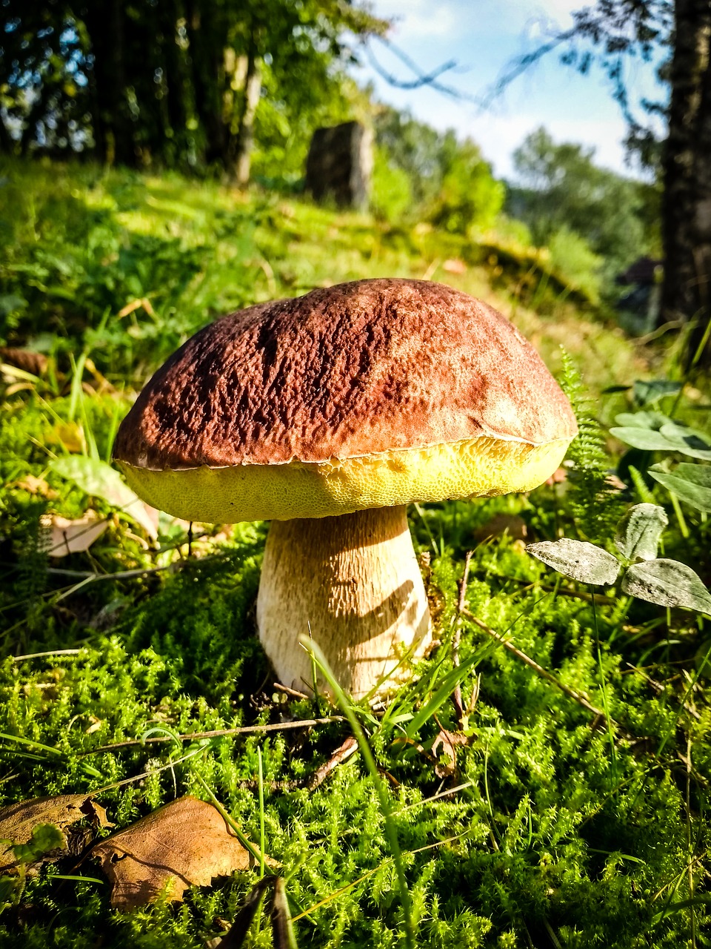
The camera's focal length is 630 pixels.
From where the picture was taken, the white mushroom stem at (342, 598) is about 17 cm away.
When the spot at (533, 741) and the fern frond at (589, 465) are compared by distance to the camera, the closer is the spot at (533, 741).
The depth at the small stick at (218, 734) is 16 cm.
The distance between the lens and the spot at (159, 542) is 23 cm.
